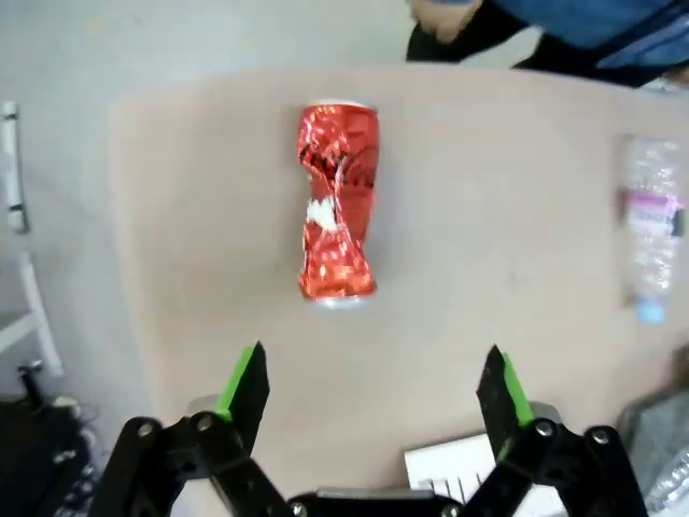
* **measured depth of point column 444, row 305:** 30.9 cm.
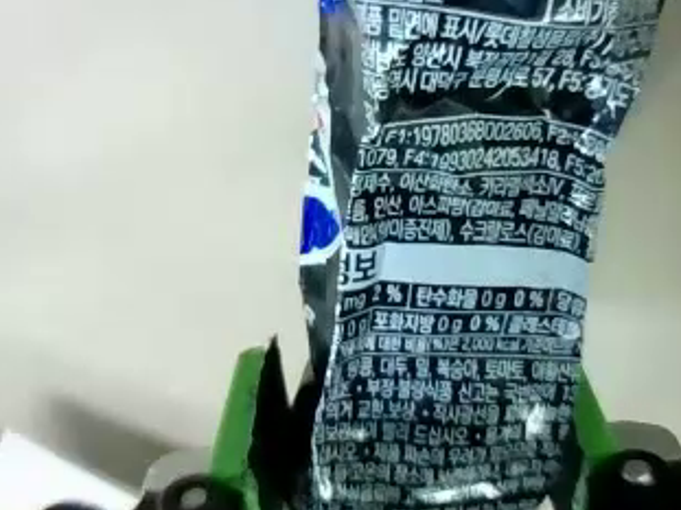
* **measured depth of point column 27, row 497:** 29.0 cm.
